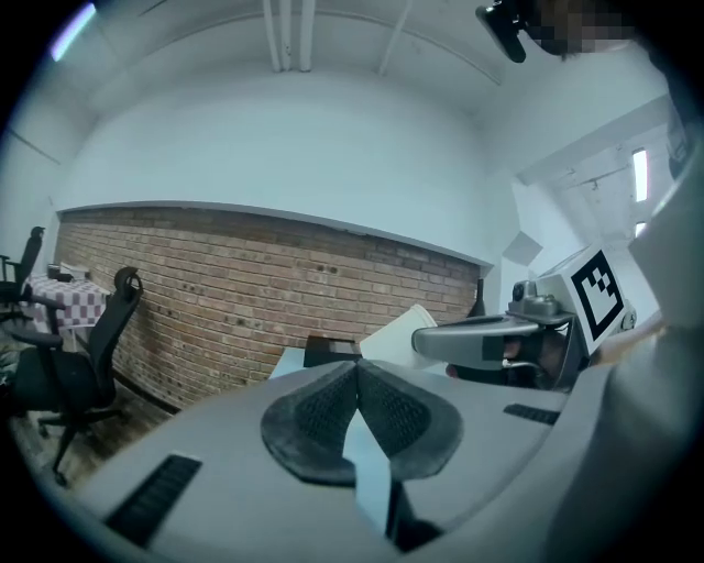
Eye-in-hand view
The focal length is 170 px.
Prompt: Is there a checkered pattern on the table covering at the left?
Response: Yes, the table covering has a checkered pattern.

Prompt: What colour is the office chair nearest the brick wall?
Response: The chair is black.

Prompt: What is the distance between the camera and the point at (329,349)? Tell me briefly.
Response: Depth: 0.689 m.

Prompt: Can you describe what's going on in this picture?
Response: This is a wide fisheye view of a room, with a gripper's dark textured fingers close to the camera and a second device bearing a black-and-white square marker to the right. Behind them is a wall with brick on its lower part and a plain pale surface above. Office chairs and a table with a checkered covering stand on the left.

